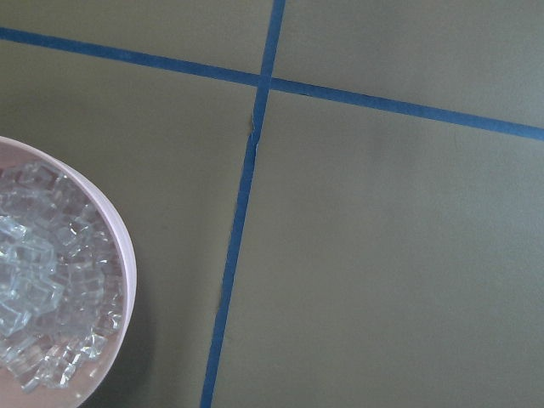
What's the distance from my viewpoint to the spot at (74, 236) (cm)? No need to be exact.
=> 29 centimetres
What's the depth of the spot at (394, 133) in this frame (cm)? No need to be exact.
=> 34 centimetres
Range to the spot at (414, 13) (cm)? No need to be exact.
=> 34 centimetres
